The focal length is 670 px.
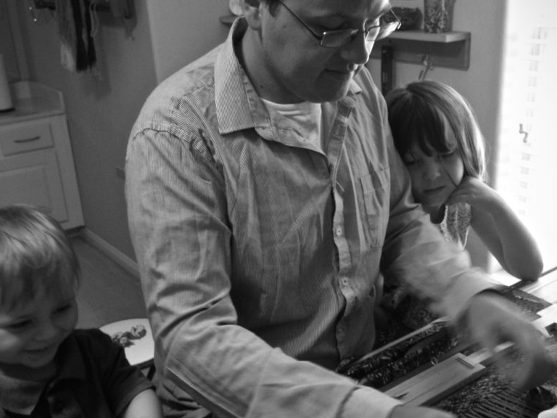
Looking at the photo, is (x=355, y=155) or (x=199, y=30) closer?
(x=355, y=155)

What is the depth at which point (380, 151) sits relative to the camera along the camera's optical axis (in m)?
1.23

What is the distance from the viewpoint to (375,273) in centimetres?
120

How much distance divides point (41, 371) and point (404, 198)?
2.40 feet

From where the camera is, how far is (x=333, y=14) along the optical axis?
905 mm

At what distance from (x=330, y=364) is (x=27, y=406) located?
49 cm

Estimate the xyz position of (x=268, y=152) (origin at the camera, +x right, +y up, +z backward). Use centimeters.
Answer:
(-1, 9, -103)

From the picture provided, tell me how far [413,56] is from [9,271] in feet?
5.66

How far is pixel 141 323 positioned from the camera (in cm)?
253

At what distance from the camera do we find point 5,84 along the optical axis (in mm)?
3844

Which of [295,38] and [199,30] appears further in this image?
[199,30]

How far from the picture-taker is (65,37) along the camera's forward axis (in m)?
3.07

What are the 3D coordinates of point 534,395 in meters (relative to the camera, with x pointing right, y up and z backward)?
(0.36, -0.27, -0.94)

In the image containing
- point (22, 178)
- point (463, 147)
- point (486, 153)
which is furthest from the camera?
point (22, 178)

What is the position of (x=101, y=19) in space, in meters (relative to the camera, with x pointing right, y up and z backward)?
(-0.83, 0.88, -3.17)

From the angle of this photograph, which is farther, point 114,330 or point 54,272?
point 114,330

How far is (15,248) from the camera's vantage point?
1063 mm

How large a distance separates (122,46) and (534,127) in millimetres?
1817

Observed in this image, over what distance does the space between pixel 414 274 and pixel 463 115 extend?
0.48 meters

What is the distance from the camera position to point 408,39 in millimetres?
2297

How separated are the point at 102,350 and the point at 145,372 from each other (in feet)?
2.96

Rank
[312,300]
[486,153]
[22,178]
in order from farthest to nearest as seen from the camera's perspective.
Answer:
1. [22,178]
2. [486,153]
3. [312,300]

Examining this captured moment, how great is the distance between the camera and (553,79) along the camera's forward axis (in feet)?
6.74
